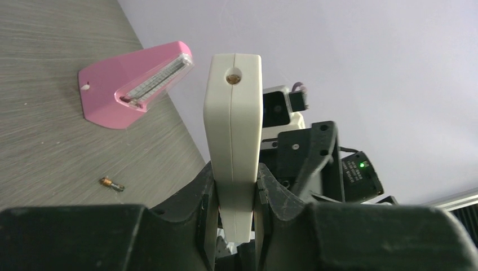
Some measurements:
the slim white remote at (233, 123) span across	1.9 cm.
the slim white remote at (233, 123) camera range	8.3 cm.
